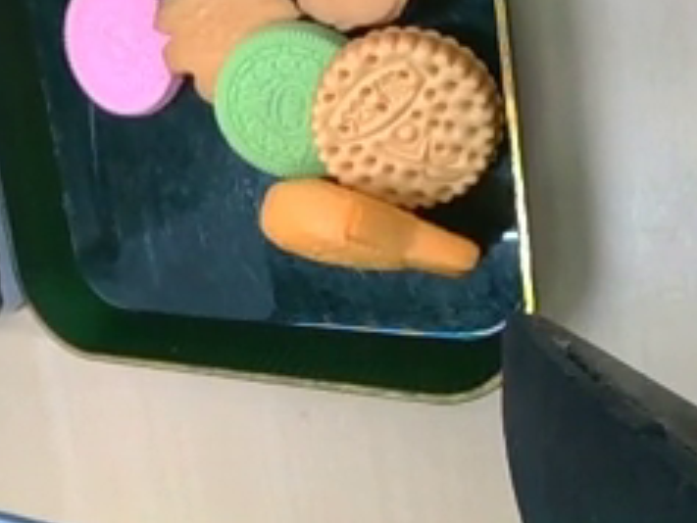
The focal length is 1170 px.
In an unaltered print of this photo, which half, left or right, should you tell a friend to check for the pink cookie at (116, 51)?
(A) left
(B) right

A

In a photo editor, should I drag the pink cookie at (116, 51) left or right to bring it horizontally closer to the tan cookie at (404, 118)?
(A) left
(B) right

B

